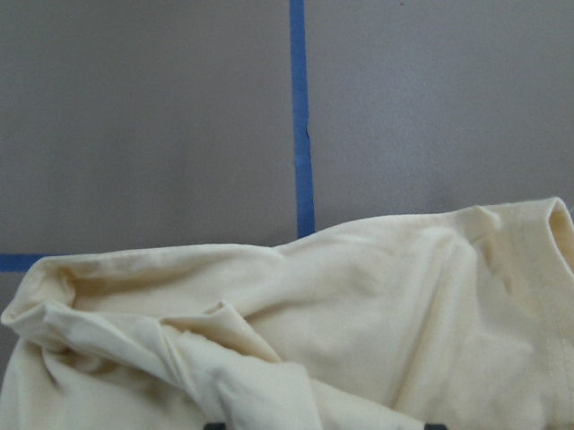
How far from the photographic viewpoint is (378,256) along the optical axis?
203mm

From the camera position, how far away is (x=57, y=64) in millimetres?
271

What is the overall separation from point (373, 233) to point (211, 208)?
92 mm

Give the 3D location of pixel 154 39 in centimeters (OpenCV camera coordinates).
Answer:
(-9.0, -11.7, 27.9)

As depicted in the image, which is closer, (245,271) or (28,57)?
(245,271)

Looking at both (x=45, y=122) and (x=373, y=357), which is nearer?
(x=373, y=357)

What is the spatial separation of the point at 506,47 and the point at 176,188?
0.773 ft

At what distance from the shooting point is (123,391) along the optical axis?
17.7cm

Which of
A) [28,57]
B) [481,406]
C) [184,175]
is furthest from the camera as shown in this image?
[28,57]

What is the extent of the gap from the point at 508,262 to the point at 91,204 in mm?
224

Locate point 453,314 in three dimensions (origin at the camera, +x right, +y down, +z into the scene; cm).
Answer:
(7.9, 4.8, 19.7)

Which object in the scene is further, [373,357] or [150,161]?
[150,161]

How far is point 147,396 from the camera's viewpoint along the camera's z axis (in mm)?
177

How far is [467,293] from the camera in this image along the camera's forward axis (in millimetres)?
201

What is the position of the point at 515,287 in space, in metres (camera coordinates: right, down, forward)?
(0.111, 0.036, 0.202)

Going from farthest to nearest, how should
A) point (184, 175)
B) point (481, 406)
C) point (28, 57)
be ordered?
point (28, 57)
point (184, 175)
point (481, 406)

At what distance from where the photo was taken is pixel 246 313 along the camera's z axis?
19.4 cm

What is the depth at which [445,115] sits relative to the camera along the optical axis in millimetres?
259

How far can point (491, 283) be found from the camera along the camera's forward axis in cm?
20.4

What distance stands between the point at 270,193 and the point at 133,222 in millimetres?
78

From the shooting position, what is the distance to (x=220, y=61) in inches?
10.73

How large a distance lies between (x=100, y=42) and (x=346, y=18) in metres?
0.17

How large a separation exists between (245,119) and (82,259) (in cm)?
12.3
